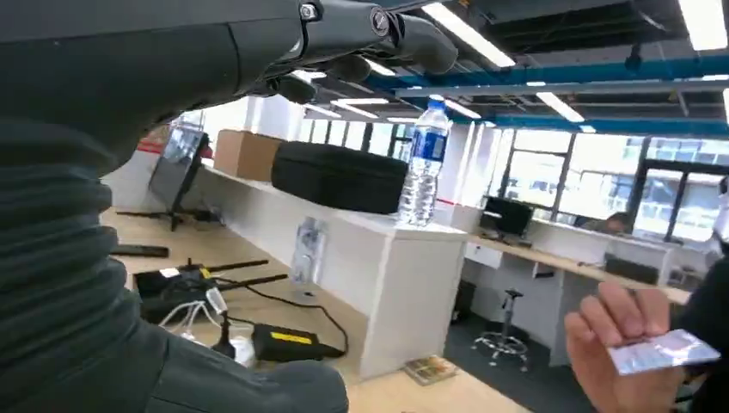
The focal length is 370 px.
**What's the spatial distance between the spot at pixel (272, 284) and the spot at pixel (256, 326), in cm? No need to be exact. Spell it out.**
thirty-three centimetres

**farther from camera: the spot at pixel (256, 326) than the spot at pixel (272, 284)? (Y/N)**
N

